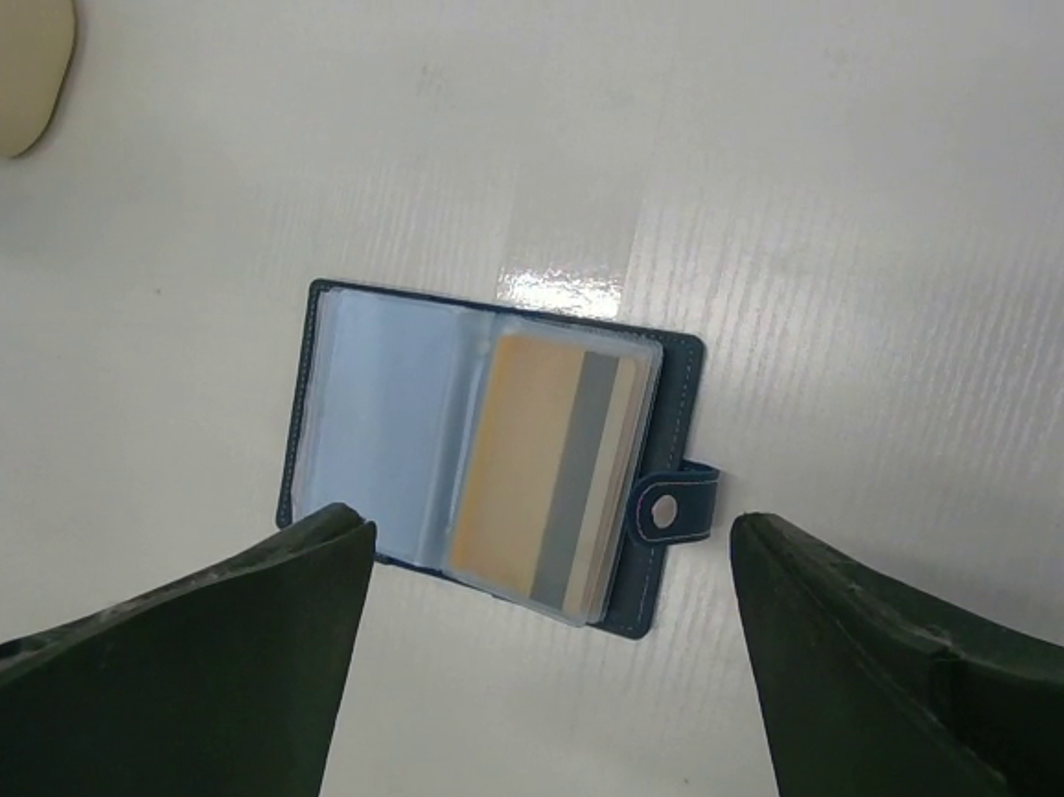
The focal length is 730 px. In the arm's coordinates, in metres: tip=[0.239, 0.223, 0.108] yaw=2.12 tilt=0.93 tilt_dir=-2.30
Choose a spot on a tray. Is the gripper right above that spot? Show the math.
Tray: pixel (13, 74)
Going straight down, the gripper lands at: (626, 501)
Offset right in the picture ≈ -0.287 m
Offset up in the picture ≈ 0.178 m
Picture right, in the arm's axes = (cos(yaw), sin(yaw)) = (cos(2.12), sin(2.12)) = (-0.522, 0.853)
Picture up, in the arm's axes = (-sin(yaw), cos(yaw)) = (-0.853, -0.522)
Move = offset right · picture right + offset up · picture up = -0.287 · (-0.522, 0.853) + 0.178 · (-0.853, -0.522) = (-0.002, -0.338) m
Target = tip + move = (0.239, 0.223) + (-0.002, -0.338) = (0.237, -0.115) m
Distance to move = √((-0.002)² + (-0.338)²) = 0.338 m
Lined up (within 0.02 m)? 0.338 ≥ 0.02, so no
